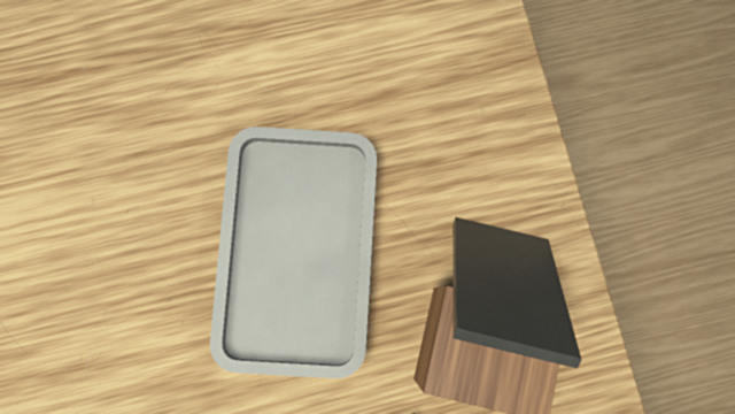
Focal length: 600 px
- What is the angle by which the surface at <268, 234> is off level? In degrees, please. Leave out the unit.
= 0
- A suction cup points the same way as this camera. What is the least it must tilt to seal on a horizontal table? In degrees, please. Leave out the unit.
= 8
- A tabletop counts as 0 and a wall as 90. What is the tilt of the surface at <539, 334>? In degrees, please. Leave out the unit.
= 53
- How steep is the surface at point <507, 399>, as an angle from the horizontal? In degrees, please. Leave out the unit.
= 0
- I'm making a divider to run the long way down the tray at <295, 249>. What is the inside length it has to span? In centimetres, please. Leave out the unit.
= 15.7
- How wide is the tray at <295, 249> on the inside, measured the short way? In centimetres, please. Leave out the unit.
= 9.1
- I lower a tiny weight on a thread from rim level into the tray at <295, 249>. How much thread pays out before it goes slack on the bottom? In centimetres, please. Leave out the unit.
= 1.1
